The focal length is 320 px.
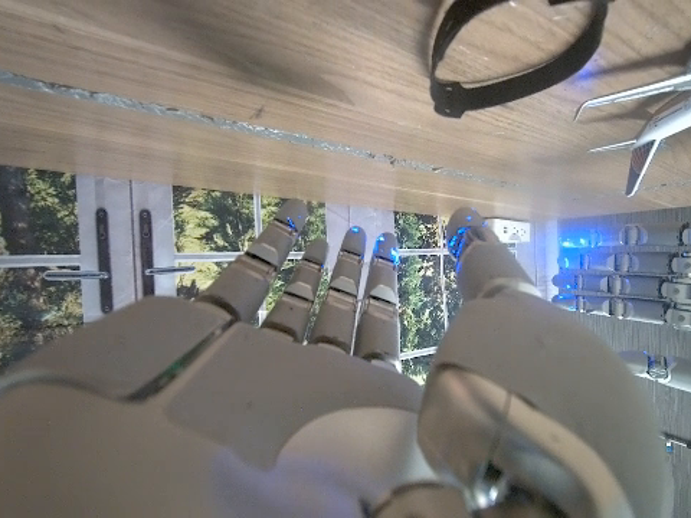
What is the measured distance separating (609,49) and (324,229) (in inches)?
18.00

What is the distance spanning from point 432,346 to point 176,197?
0.52 meters

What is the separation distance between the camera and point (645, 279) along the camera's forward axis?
0.26 m

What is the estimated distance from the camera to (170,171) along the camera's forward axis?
15.91 inches

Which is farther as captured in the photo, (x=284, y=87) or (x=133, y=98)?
(x=133, y=98)

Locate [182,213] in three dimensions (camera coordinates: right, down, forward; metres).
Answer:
(-0.225, -0.058, 0.481)

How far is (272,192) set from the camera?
49.8cm

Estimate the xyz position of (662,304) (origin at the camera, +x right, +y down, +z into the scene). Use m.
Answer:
(0.275, 0.036, 0.250)

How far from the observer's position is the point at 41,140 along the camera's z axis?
0.32m

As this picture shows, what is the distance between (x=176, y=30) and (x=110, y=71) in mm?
64

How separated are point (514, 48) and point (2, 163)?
0.51 meters

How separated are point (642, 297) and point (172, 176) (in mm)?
521

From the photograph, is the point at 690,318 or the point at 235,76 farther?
the point at 690,318

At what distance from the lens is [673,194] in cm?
43.3

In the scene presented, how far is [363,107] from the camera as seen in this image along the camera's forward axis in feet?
0.72

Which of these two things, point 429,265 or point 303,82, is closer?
point 303,82

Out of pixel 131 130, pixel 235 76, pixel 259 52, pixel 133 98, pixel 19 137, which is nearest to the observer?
pixel 259 52

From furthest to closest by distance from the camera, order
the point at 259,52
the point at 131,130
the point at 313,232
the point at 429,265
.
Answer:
the point at 429,265 → the point at 313,232 → the point at 131,130 → the point at 259,52

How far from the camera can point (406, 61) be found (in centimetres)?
16.8

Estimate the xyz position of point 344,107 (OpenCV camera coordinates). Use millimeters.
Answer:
(1, -94, 221)

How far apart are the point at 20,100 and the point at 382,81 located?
0.780 ft

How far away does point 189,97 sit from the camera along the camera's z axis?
0.720 ft

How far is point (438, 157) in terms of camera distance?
0.31m
